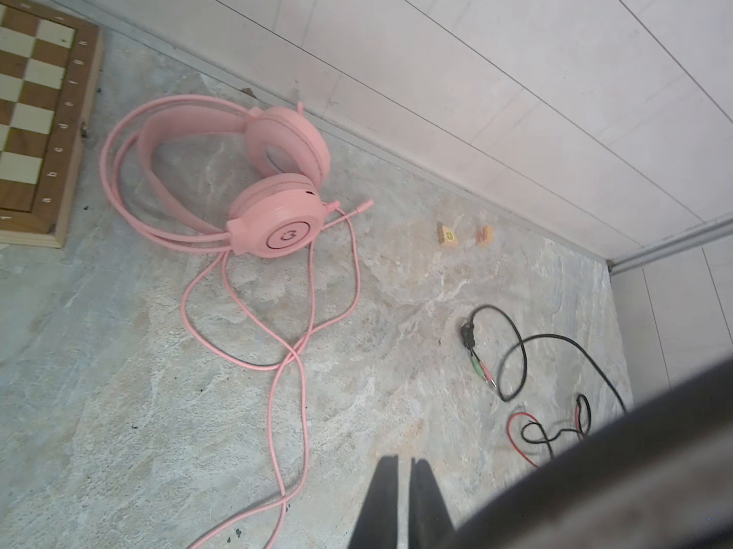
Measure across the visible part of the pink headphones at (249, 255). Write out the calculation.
Real size ≈ 43.2 cm
Edge pixels: (218, 99), (297, 494)
Size in pixels = sqrt((297 - 218)^2 + (494 - 99)^2) = 403 px
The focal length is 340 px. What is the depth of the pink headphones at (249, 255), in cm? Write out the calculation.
Depth = focal length * real size / size in pixels = 340 * 43.2 / 403 = 36.4 cm
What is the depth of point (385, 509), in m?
0.075
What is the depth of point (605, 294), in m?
0.812
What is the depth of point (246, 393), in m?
0.369
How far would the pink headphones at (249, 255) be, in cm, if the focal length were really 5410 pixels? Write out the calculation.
Depth = focal length * real size / size in pixels = 5410 * 43.2 / 403 = 579.9 cm
